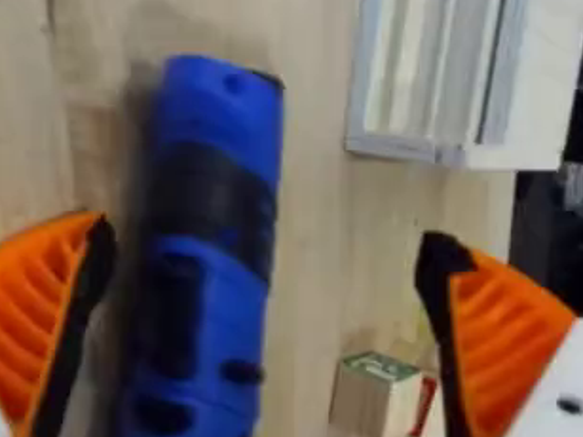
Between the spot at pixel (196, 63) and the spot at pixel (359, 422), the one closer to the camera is the spot at pixel (196, 63).
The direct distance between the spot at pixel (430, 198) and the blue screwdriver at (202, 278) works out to 20 cm.
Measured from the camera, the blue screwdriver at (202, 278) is 19 cm away.
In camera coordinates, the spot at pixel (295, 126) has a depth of 27 cm.
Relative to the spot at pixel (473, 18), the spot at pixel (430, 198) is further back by 8 cm.
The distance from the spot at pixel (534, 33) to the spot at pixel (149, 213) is 18 cm.
